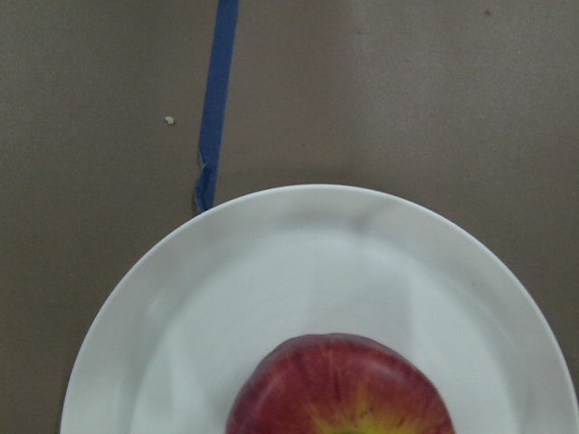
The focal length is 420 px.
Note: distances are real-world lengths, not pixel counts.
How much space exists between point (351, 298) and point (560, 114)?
124mm

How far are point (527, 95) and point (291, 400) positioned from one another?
0.16m

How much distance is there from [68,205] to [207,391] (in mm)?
98

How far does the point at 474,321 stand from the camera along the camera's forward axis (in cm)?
16.4

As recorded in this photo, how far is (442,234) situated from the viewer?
16.3cm

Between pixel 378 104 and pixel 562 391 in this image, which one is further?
pixel 378 104

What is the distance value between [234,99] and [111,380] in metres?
0.12

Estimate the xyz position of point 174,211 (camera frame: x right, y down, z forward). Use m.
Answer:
(-0.049, -0.003, 0.180)

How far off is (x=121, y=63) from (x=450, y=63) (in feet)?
0.49

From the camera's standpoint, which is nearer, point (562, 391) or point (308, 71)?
point (562, 391)

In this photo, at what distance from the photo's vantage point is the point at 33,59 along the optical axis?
0.625ft

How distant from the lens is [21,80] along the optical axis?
18.9 centimetres

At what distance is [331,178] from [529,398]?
114 mm

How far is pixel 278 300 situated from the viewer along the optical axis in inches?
6.65

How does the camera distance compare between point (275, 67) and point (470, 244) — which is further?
point (275, 67)

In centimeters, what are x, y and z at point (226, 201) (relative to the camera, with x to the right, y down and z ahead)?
(-2.7, -0.8, 18.1)

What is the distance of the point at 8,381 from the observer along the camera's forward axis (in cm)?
17.1

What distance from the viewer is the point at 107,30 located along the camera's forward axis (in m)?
0.19

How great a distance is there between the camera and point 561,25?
19.0cm

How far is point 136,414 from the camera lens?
0.530 ft

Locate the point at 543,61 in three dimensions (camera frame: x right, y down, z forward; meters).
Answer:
(0.114, -0.071, 0.188)
